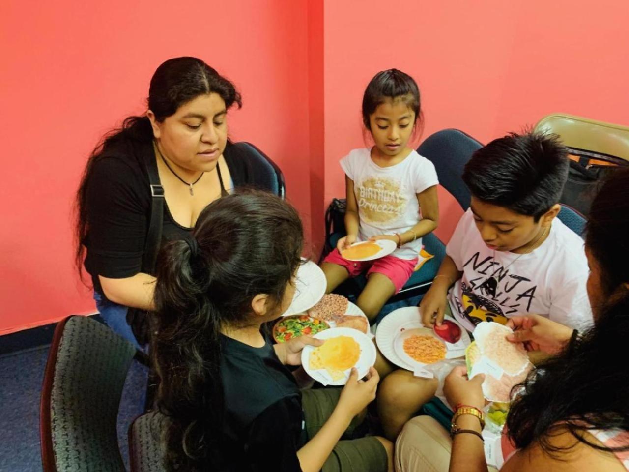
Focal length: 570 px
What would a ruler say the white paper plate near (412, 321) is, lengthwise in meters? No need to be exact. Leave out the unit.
0.2

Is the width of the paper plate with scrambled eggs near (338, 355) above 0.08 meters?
yes

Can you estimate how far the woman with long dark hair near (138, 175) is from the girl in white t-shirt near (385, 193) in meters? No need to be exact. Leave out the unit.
0.7

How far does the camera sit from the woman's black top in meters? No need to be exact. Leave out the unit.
1.2

